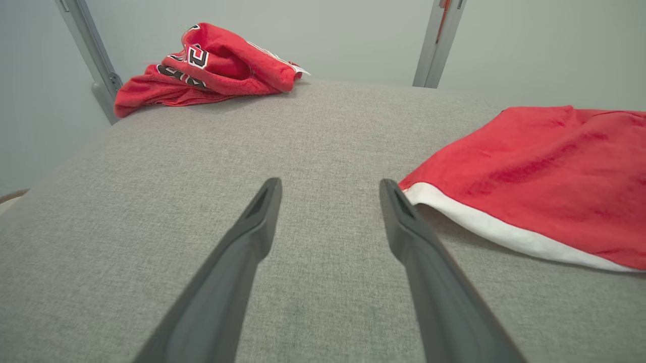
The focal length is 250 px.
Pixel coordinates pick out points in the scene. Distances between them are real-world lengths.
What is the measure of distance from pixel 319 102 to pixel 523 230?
0.269 meters

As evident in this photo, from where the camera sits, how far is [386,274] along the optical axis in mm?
169

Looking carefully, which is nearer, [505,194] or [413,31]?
[505,194]

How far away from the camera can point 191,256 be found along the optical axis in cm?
17.5

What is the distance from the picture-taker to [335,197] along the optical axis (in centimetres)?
21.3

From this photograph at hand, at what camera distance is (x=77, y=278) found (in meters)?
0.161

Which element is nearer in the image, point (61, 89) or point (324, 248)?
point (324, 248)

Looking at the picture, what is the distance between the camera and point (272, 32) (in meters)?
0.679

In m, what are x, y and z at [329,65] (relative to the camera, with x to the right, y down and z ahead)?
(0.020, -0.311, 0.717)

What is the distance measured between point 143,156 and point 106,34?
78.5cm

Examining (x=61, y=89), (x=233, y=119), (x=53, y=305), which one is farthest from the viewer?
(x=61, y=89)

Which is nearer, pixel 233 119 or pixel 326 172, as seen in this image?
pixel 326 172

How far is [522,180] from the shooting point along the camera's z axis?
197mm

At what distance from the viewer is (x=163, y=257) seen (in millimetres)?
173

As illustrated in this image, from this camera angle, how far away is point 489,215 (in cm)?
17.8

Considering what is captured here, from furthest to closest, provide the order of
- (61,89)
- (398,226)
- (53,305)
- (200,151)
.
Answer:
(61,89) → (200,151) → (53,305) → (398,226)

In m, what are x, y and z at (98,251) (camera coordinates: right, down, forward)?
(-0.166, 0.059, 0.175)

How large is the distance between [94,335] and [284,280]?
0.119 meters

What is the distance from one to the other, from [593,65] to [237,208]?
963 mm

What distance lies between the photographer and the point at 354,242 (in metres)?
0.184

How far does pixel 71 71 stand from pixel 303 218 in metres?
0.841

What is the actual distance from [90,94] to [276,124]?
748mm

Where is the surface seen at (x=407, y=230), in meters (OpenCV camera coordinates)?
(0.027, 0.019, 0.078)
